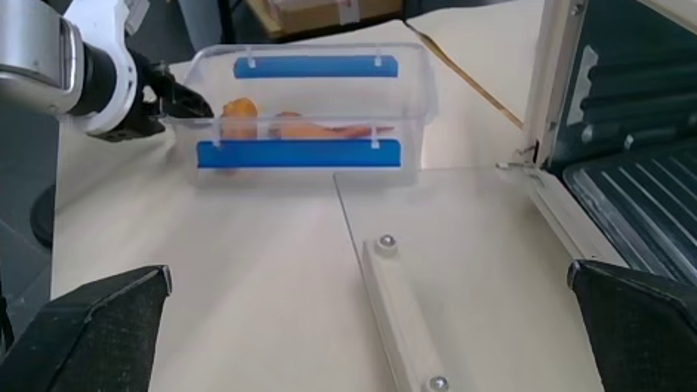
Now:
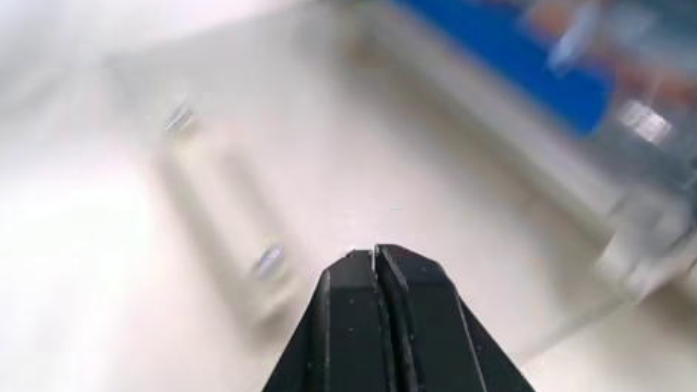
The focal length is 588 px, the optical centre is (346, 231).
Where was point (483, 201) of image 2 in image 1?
hidden
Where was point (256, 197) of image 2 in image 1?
[431, 333]
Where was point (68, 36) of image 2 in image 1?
hidden
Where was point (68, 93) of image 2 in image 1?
[305, 200]
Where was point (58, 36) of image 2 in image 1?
hidden
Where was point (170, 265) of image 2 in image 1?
[361, 372]
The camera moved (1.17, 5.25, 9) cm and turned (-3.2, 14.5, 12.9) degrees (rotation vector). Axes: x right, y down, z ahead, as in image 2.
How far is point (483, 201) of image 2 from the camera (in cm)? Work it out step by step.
Same point in image 1: hidden, so can't triangulate
Depth: about 25.2 cm
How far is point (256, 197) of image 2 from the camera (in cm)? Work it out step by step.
Same point in image 1: (431, 333)
Lens distortion: small
Without the rotation = (431, 333) rotated by (3.2, -14.5, -12.9) degrees = (299, 294)
Shift in y = 294 - 197 = 97 px
Pixels from centre = 294 - 231 = 63 px
Depth = (focal length * move down - pixels from centre * move ahead) / shift = (588 * 5.25 - 63 * 9) / 97 = (3087 - 567) / 97 = 2520 / 97 = 26.0 cm
